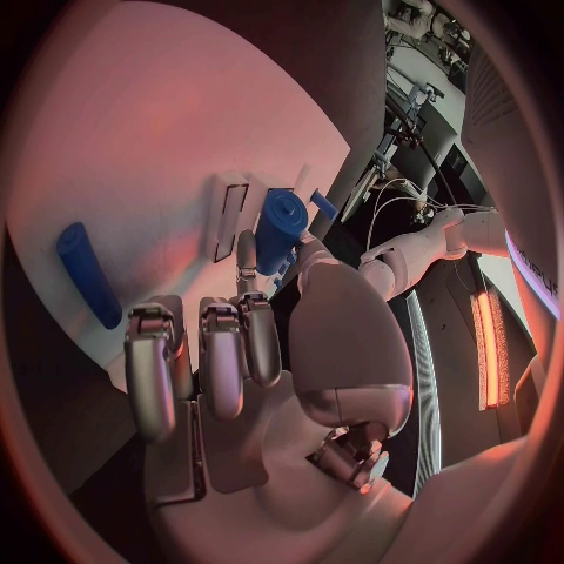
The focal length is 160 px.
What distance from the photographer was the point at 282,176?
0.458 feet

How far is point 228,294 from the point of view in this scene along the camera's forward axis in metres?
0.207

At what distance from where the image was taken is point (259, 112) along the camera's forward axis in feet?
0.248

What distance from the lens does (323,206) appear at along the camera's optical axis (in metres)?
0.210

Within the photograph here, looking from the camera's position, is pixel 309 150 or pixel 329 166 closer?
pixel 309 150

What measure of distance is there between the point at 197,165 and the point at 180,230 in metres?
0.035

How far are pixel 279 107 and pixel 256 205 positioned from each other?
59 millimetres

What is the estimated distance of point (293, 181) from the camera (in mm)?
159

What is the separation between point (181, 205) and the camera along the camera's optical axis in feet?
0.253

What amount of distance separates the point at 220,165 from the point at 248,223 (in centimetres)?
4.5

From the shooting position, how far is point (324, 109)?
0.118m

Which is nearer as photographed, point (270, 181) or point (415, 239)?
point (270, 181)

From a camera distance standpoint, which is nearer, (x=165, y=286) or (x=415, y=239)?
(x=165, y=286)

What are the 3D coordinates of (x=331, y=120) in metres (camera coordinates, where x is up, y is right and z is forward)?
(0.147, 0.062, 0.139)

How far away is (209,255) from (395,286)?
385 millimetres

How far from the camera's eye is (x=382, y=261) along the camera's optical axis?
0.331 m

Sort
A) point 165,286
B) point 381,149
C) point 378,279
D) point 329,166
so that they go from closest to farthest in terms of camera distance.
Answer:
point 165,286, point 329,166, point 378,279, point 381,149

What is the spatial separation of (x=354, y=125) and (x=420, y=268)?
0.987 ft

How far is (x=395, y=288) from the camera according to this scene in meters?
0.316

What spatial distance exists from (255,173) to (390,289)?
33.3 cm

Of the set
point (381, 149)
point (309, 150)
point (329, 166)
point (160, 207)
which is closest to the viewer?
point (160, 207)

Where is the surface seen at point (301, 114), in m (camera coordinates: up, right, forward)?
(0.110, 0.020, 0.102)

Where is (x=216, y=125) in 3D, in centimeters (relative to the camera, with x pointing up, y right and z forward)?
(6.5, -3.1, 6.3)
